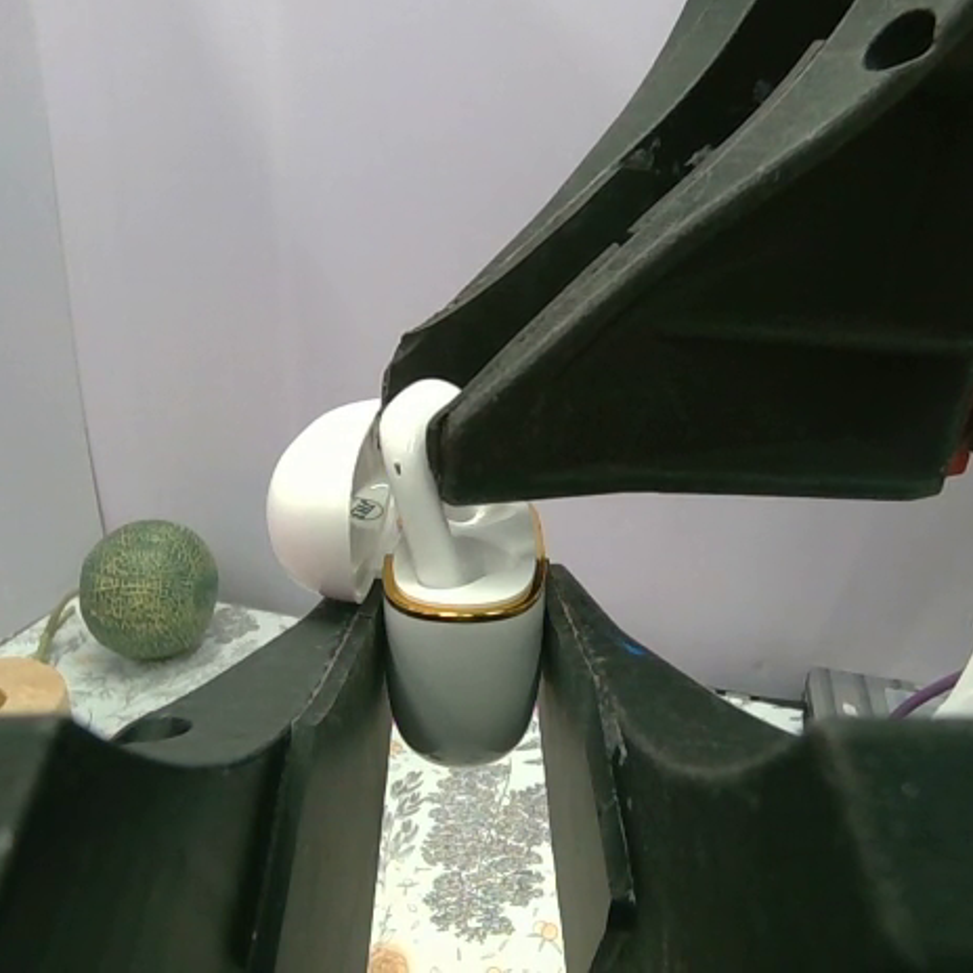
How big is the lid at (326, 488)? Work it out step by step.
Real size ≈ 2.4 cm
Edge pixels: (318, 421), (340, 598)
Size in the image = √((340 - 318)² + (598 - 421)²) = 178 px
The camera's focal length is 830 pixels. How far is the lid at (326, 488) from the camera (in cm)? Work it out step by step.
Depth = focal length · real size / size in the image = 830 · 2.4 / 178 = 11.2 cm
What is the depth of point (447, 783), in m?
0.600
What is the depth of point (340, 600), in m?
0.117
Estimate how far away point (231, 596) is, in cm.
89.1
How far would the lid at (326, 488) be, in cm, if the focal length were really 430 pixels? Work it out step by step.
Depth = focal length · real size / size in the image = 430 · 2.4 / 178 = 5.8 cm
